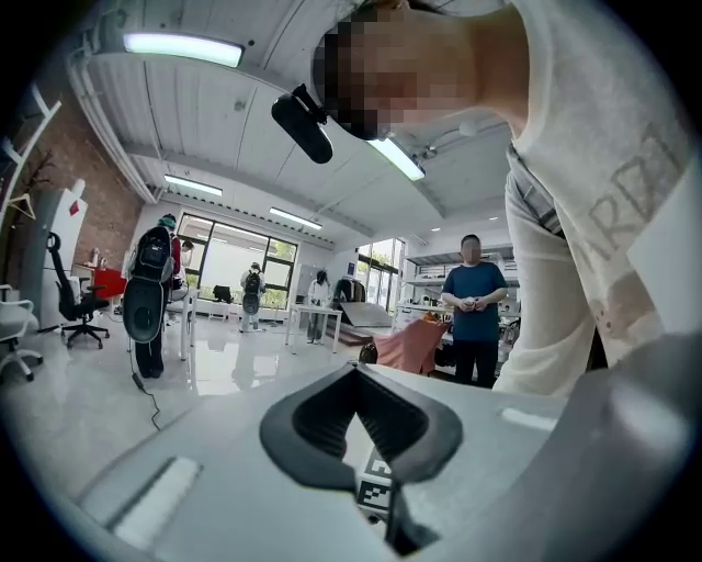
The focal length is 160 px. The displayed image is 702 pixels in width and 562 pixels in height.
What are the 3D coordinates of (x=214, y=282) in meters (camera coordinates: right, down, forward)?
(-3.746, 0.026, 3.718)

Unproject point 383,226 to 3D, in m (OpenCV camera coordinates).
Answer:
(0.779, -1.395, 4.022)

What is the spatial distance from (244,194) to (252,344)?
10.324 feet

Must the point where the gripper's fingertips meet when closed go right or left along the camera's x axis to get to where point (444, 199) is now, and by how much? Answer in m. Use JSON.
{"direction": "right", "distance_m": 1.619}

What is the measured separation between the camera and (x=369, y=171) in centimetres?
222.9

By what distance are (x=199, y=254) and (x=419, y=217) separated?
5545mm

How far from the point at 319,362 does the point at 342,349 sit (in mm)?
860

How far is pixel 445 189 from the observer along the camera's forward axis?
2277 millimetres

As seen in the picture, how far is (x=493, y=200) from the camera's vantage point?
83.10 inches

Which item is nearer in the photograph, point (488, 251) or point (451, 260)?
point (488, 251)

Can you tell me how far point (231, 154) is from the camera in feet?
6.099

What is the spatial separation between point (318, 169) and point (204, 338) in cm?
327.0

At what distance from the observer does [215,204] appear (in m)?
3.390

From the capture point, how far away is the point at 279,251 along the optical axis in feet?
16.003

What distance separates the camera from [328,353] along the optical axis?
8.993ft

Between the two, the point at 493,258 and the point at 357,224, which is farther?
the point at 357,224

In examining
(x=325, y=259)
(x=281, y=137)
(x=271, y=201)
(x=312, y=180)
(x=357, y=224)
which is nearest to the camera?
(x=281, y=137)

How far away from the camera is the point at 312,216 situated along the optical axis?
3892mm

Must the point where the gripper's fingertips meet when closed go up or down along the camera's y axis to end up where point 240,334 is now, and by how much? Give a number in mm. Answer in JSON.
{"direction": "down", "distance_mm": 983}

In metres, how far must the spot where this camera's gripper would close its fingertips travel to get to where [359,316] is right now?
4.787

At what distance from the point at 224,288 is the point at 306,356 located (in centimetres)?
288.8

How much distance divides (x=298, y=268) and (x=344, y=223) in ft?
6.208

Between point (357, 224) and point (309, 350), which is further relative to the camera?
point (357, 224)

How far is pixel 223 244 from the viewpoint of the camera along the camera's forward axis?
385.2cm

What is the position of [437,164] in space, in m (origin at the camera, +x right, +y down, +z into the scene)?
(1.154, -1.609, 1.830)

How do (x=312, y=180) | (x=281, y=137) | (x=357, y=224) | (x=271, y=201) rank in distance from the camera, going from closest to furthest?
(x=281, y=137) < (x=312, y=180) < (x=271, y=201) < (x=357, y=224)

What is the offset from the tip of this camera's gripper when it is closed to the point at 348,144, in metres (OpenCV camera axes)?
(-0.064, -1.826, 1.657)
